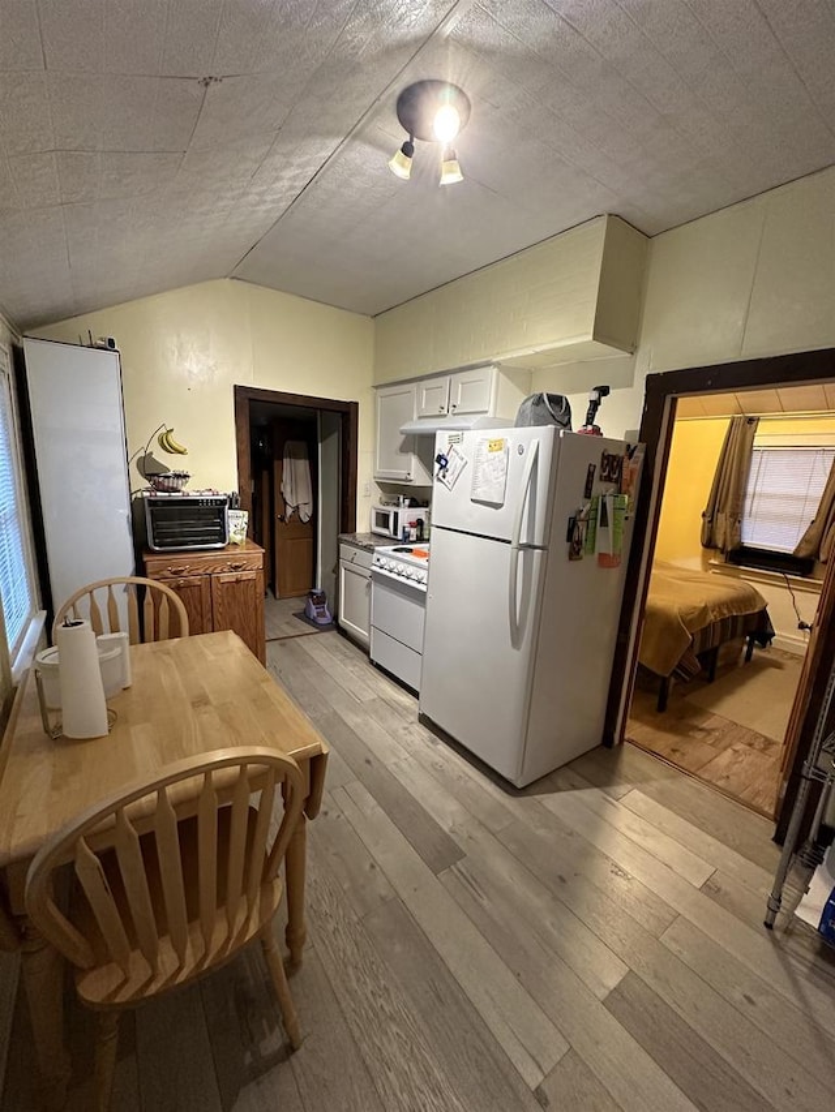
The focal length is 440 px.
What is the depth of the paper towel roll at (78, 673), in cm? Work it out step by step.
Endpoints: (77, 620), (86, 740)
Actual size ≈ 30.3 cm
Size in pixels = sqrt((86 - 77)^2 + (740 - 620)^2) = 120 px
Distance from the camera = focal length * actual size / size in pixels = 440 * 30.3 / 120 = 111.1 cm
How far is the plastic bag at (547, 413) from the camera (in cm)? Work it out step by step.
Endpoints: (517, 410), (571, 413)
Actual size ≈ 25.4 cm
Size in pixels = sqrt((571 - 517)^2 + (413 - 410)^2) = 54 px
Distance from the camera = focal length * actual size / size in pixels = 440 * 25.4 / 54 = 207.0 cm
